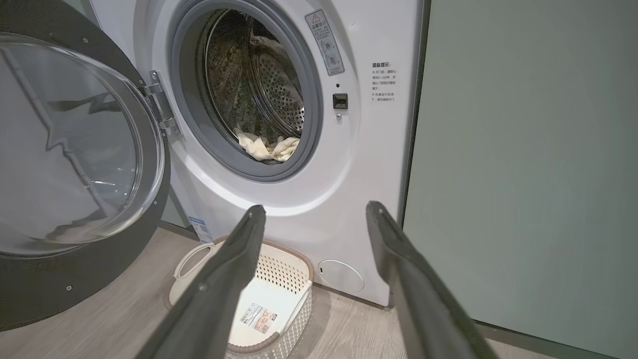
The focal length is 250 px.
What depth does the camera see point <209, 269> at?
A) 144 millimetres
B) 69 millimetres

B

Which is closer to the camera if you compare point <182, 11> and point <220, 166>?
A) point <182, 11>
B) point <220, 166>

A

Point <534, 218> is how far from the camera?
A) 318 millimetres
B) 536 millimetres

A

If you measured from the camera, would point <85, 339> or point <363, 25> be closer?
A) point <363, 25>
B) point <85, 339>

A

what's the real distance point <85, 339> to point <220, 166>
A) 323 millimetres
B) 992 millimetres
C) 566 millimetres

C

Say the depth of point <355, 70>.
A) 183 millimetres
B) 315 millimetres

B

